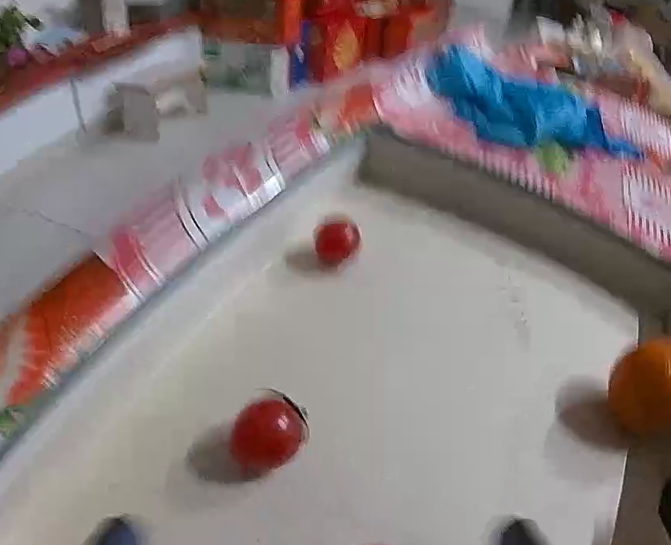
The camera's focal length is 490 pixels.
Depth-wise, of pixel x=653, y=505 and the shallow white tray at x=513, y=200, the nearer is pixel x=653, y=505.
